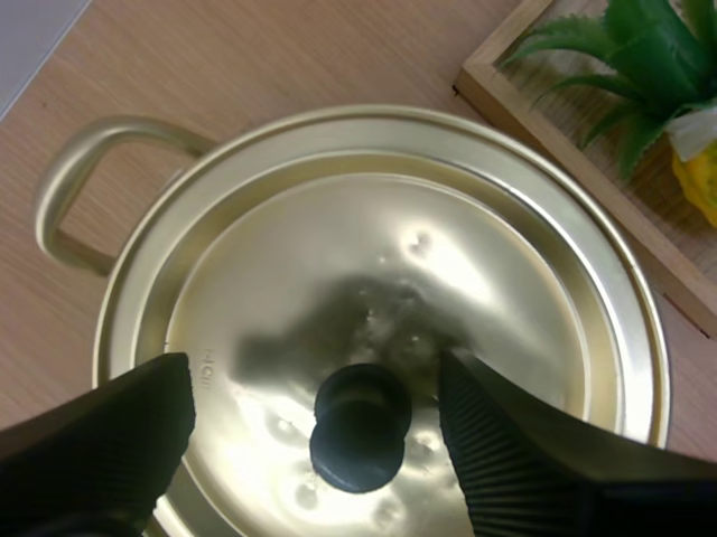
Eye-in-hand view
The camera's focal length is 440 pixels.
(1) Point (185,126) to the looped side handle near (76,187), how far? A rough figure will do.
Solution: roughly 10 cm
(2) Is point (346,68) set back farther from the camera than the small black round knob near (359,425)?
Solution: yes
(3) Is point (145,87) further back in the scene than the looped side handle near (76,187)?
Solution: yes
